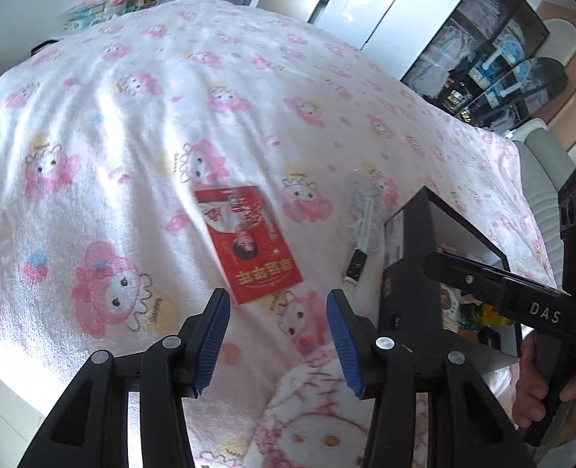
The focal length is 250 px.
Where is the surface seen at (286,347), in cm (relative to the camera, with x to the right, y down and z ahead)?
(-0.1, 11.5, 23.8)

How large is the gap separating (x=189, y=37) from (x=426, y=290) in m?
0.721

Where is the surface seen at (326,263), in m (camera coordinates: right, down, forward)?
(0.048, 0.037, 0.314)

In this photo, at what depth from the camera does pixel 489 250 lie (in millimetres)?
394

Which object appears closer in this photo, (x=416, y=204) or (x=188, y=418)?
(x=188, y=418)

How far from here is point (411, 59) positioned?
1.418 meters

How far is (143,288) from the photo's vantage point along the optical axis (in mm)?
192

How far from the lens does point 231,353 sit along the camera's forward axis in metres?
0.208

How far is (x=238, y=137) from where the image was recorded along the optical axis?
346mm

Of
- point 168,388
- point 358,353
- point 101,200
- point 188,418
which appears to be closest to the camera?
point 168,388

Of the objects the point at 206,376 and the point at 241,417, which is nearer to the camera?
the point at 206,376

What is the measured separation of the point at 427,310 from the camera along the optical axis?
0.239 metres

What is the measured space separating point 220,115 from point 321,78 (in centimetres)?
37.6

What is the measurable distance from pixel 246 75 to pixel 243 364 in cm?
50.7

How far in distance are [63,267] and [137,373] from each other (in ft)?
0.565

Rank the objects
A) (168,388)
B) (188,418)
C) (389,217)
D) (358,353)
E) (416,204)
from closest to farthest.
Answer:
(168,388), (358,353), (188,418), (416,204), (389,217)

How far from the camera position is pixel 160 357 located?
2.62 inches

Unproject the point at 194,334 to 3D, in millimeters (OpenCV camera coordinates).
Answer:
(-34, 37, 82)

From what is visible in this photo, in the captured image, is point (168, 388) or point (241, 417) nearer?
point (168, 388)

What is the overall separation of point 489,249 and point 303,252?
1.327ft

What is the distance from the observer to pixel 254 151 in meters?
0.346

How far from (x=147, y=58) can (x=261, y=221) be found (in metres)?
0.411

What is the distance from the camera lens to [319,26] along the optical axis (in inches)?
55.51
